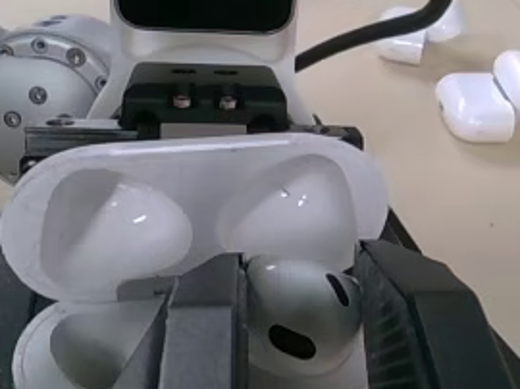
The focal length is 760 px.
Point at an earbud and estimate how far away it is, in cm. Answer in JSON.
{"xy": [303, 309], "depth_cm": 10.0}
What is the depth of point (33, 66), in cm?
24.2
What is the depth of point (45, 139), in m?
0.165
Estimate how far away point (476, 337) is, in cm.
7.3
